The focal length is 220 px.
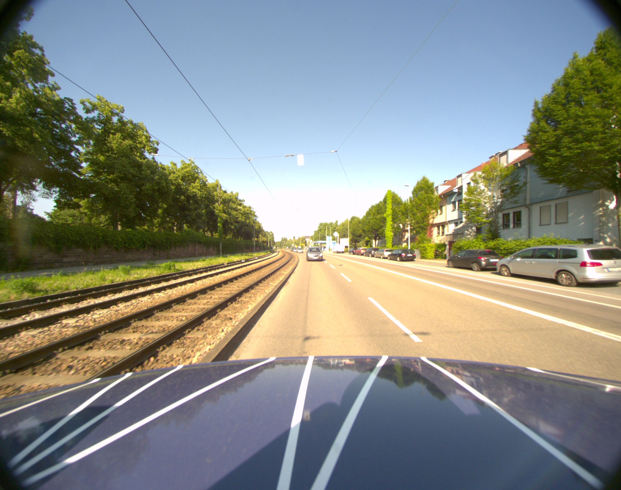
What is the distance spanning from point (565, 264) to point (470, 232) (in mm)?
14585

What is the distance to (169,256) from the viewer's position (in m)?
24.1

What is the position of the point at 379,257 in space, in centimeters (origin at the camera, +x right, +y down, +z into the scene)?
(1015, 147, 3290)

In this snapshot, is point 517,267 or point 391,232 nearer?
point 517,267

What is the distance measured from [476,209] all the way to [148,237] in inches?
1182

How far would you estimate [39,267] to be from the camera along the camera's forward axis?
41.0 feet

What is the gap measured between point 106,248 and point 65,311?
46.4ft

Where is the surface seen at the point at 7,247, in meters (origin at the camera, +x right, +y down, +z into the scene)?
(-15.31, 0.00, 10.98)

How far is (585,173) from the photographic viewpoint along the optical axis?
1104 cm

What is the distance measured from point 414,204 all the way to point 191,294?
96.6ft

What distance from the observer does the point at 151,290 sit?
8.81 metres

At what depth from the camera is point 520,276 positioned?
439 inches

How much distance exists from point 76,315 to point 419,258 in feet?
99.9

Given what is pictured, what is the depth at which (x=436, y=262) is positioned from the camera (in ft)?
84.8

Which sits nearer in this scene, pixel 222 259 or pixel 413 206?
pixel 222 259

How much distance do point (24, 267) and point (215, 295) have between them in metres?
12.5

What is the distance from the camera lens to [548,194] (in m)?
16.8

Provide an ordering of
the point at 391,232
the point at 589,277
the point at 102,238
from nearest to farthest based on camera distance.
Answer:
the point at 589,277, the point at 102,238, the point at 391,232

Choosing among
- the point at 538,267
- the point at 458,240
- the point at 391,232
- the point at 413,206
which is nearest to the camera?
the point at 538,267

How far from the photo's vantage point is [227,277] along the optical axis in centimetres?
1225

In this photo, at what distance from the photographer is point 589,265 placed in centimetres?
845

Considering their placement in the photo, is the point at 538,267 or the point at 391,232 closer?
the point at 538,267

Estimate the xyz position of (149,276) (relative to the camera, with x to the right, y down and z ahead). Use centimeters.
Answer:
(-808, 145, 1085)
